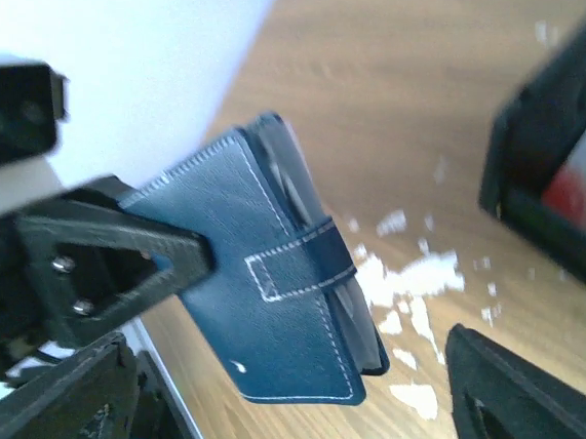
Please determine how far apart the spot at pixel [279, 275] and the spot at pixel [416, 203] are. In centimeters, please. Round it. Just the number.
21
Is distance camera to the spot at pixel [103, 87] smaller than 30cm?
No.
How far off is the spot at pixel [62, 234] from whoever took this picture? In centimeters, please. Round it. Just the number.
15
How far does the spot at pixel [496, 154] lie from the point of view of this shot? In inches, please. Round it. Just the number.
9
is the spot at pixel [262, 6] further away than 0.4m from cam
Yes.
